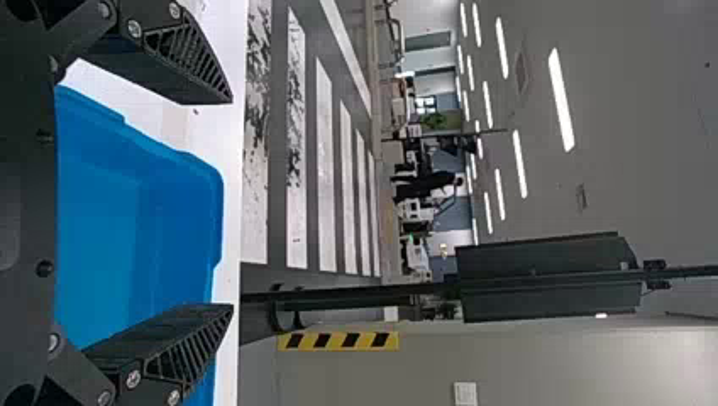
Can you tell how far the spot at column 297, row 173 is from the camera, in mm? 3015 millimeters
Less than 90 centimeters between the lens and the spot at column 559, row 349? No
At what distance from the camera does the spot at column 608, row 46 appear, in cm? 319.9 centimeters
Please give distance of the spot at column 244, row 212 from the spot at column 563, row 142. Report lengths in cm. 404.4 centimeters
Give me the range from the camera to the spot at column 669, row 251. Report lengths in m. 2.594 meters
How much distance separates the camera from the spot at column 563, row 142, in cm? 453.9 centimeters
